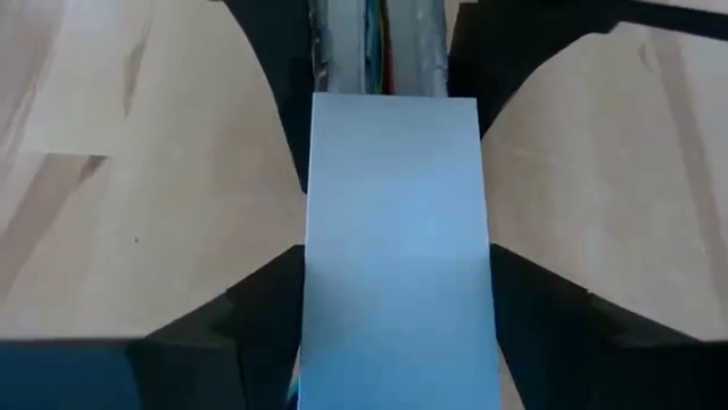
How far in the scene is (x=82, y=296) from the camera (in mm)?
144

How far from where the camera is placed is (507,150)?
17.5cm

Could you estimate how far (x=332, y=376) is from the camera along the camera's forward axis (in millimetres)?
93

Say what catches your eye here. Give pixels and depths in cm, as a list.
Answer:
- flat white cover [393, 251]: 10.1 cm

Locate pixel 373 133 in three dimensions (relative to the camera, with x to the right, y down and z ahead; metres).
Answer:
(0.003, -0.020, 0.108)

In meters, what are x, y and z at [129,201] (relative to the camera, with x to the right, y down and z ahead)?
(-0.100, -0.001, 0.156)

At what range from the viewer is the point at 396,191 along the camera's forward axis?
10.5 cm

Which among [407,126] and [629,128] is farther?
[629,128]

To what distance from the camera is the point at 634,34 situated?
0.203 metres

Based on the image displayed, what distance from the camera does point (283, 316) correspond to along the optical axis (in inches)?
3.20

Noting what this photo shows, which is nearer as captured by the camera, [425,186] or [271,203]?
[425,186]

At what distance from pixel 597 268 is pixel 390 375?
117 mm

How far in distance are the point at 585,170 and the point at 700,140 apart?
6.6 centimetres

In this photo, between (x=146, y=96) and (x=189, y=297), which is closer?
(x=189, y=297)

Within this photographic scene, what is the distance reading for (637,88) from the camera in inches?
7.53

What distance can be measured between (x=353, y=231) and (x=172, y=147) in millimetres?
109

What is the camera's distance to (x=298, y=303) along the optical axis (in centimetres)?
9.2

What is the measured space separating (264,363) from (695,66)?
259 millimetres
